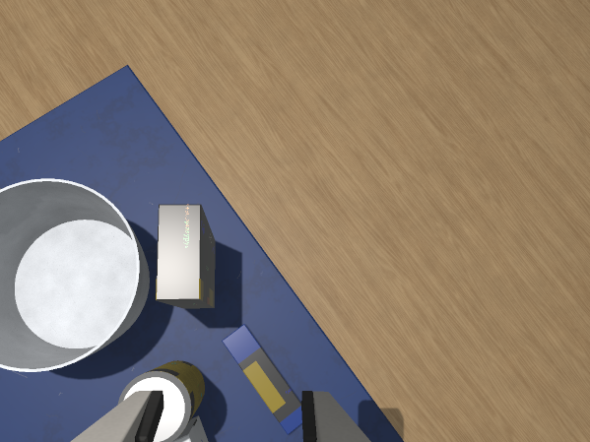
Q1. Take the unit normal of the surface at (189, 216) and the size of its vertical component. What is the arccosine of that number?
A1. 0 deg

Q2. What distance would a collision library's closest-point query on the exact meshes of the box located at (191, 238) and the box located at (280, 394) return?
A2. 30 mm

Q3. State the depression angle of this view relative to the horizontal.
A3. 77 deg

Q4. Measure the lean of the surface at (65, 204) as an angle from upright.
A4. 7 deg

